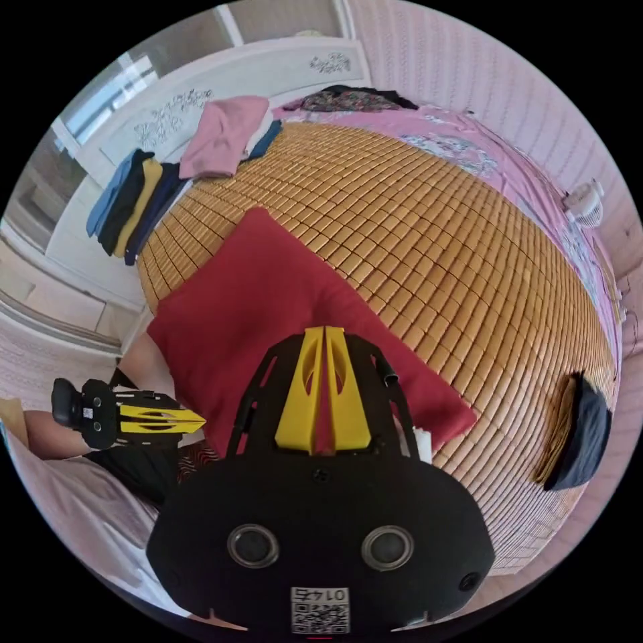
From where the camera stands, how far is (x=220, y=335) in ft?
0.950

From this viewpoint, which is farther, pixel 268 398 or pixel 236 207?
pixel 236 207

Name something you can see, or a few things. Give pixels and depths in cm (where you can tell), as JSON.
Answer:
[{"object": "red long sleeve", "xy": [268, 302], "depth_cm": 29.1}, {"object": "pink folded garment", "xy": [224, 134]}, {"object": "bamboo mat", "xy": [455, 268], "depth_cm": 27.9}]

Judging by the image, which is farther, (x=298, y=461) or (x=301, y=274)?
(x=301, y=274)

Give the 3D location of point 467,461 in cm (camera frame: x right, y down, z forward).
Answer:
(22.4, 20.5, 19.3)

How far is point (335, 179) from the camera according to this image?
0.361m

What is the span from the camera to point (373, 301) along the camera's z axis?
0.922 feet

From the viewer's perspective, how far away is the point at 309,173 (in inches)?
14.89

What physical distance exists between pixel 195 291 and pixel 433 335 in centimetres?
43.7

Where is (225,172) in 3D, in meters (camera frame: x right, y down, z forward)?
(-0.293, -0.470, 0.406)

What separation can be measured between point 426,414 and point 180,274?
0.544 metres

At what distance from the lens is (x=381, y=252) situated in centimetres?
30.2

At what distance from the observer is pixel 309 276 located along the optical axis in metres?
0.292

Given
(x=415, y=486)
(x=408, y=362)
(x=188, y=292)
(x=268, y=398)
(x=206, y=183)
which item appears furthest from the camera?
(x=206, y=183)

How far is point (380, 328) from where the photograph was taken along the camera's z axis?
0.256m

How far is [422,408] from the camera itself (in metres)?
0.214

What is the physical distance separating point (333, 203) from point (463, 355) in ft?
1.221

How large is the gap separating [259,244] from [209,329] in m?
0.180
